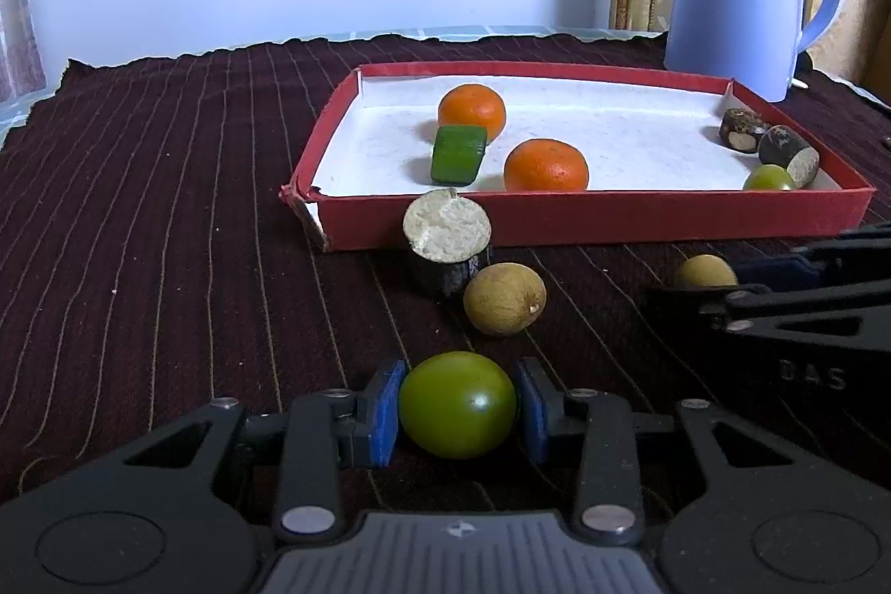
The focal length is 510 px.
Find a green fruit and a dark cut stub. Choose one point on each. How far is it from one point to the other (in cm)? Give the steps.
Green fruit: pixel (458, 405), depth ≈ 12.7 cm
Dark cut stub: pixel (448, 236), depth ≈ 19.5 cm
Difference across the image ≈ 4.5 cm
Depth difference = 19.5 - 12.7 = 6.8 cm
Straight-line distance = √(difference across the image² + depth difference²) = √(4.5² + 6.8²) = 8.2 cm
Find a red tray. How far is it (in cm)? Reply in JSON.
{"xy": [588, 216], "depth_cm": 22.7}
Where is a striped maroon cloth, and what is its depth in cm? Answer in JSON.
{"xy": [158, 216], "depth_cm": 26.1}
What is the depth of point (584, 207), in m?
0.223
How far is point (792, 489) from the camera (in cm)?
5.8
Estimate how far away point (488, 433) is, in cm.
12.7
